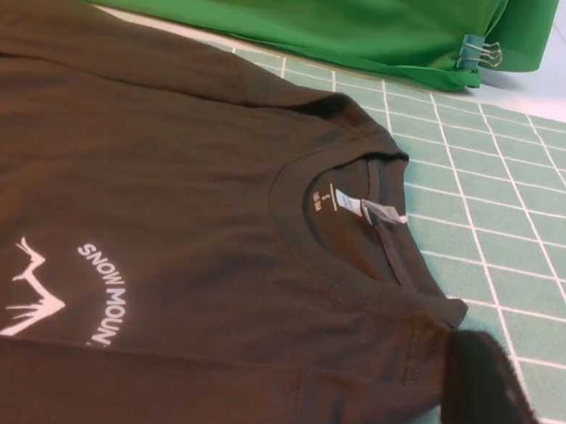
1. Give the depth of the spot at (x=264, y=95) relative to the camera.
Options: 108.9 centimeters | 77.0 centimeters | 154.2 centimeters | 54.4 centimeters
54.4 centimeters
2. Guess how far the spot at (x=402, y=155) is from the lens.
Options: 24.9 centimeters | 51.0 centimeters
51.0 centimeters
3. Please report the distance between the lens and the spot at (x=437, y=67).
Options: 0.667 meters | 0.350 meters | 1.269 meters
0.667 meters
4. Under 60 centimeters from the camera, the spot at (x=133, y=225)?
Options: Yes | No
Yes
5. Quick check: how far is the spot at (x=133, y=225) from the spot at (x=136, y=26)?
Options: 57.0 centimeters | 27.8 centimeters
27.8 centimeters
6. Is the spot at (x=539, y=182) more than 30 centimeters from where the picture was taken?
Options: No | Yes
Yes
